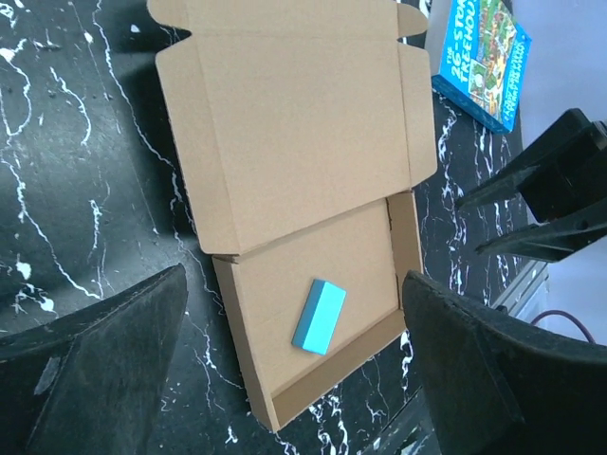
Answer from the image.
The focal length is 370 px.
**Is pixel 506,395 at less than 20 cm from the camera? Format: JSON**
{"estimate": true}

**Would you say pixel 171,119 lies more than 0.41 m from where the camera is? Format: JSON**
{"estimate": false}

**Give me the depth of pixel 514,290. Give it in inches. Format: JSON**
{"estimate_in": 24.4}

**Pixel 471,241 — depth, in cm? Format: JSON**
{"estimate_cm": 50.5}

